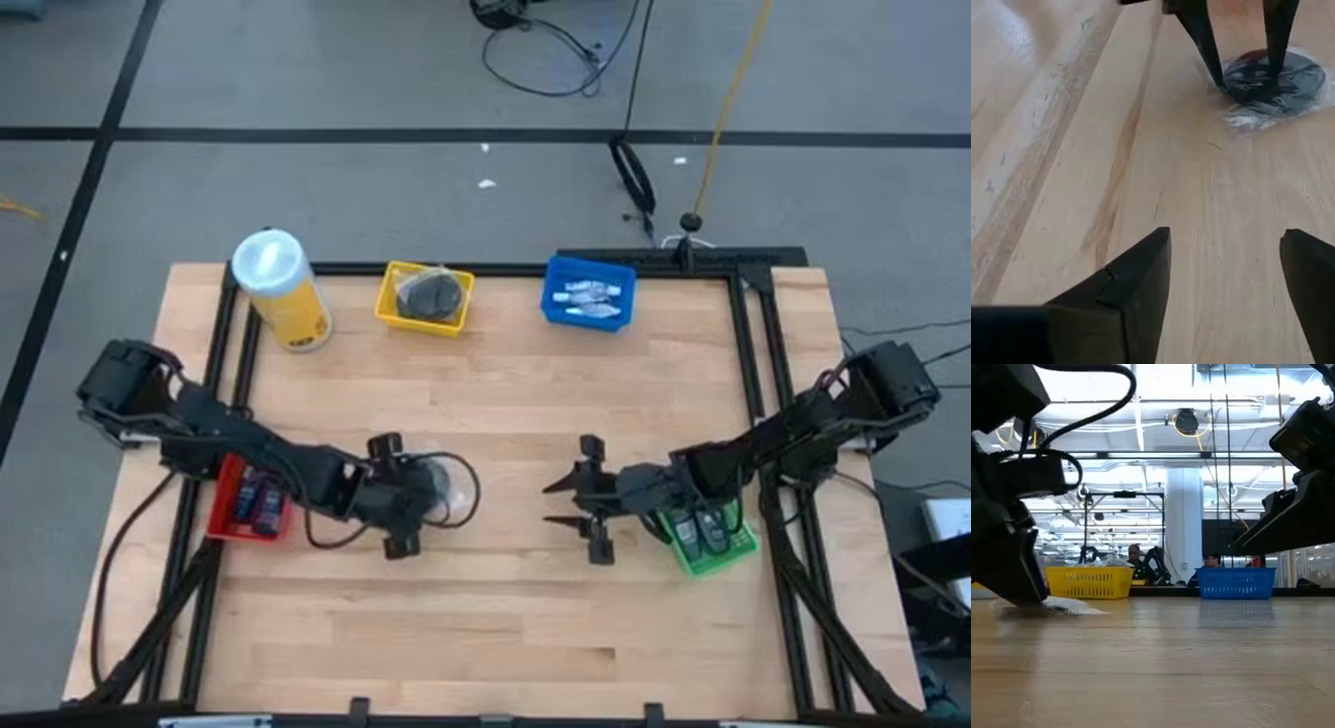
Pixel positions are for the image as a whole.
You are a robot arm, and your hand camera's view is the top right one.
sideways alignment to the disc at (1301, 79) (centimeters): right: 8.2
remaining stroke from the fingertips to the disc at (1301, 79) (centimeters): 20.0
